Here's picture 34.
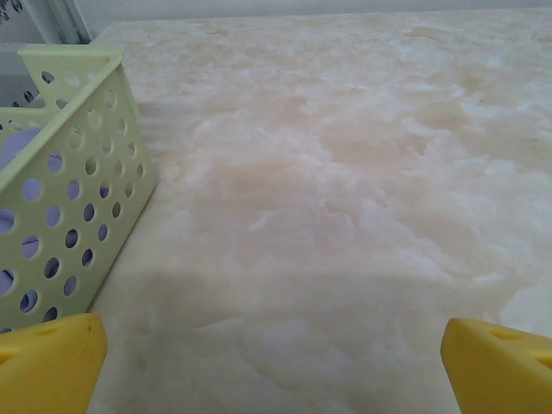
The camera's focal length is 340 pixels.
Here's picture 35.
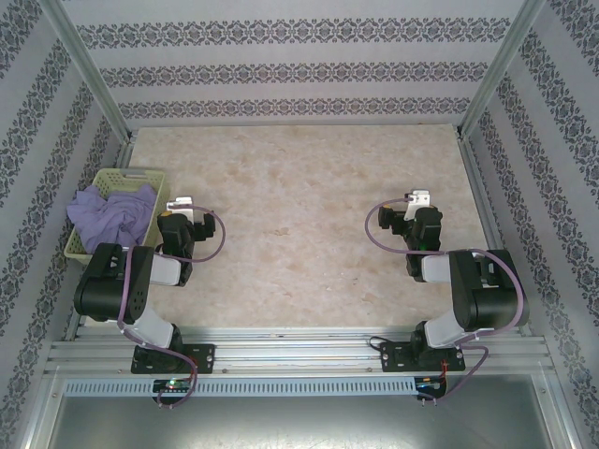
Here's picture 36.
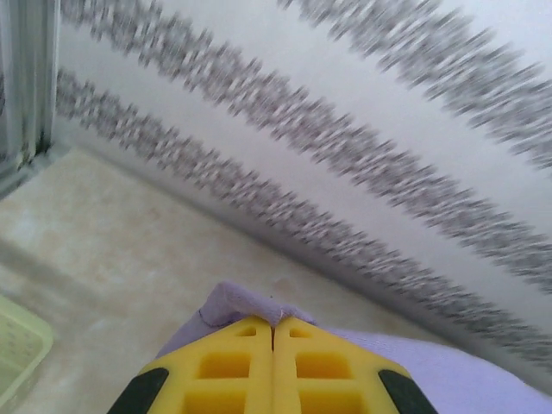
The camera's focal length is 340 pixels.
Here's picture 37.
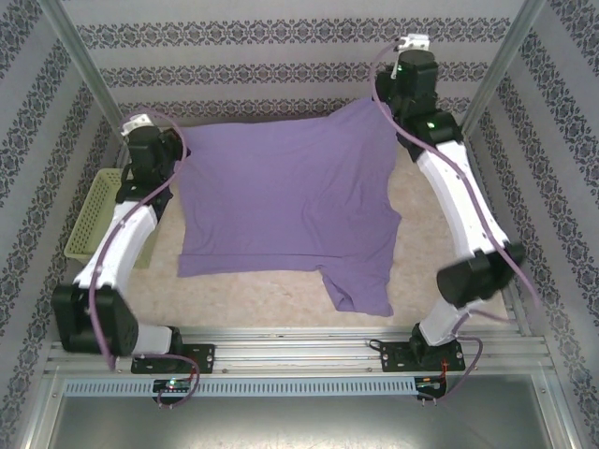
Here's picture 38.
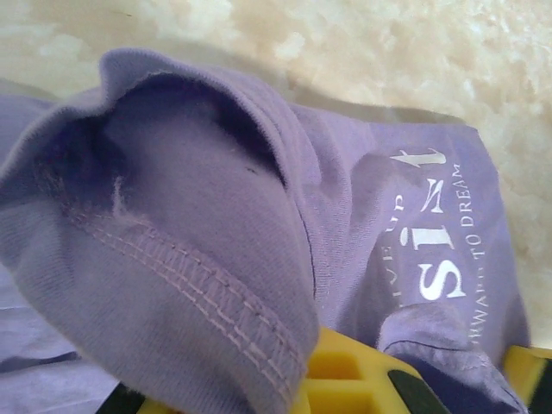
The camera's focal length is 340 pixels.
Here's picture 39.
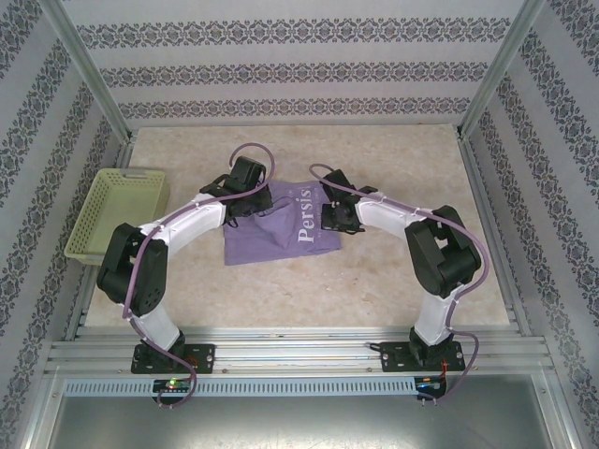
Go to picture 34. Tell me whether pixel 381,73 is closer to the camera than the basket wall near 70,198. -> No
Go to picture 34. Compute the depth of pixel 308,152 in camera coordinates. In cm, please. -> About 23.2 cm
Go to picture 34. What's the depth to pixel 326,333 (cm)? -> About 15.1 cm
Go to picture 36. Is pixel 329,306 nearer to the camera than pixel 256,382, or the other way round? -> Pixel 256,382
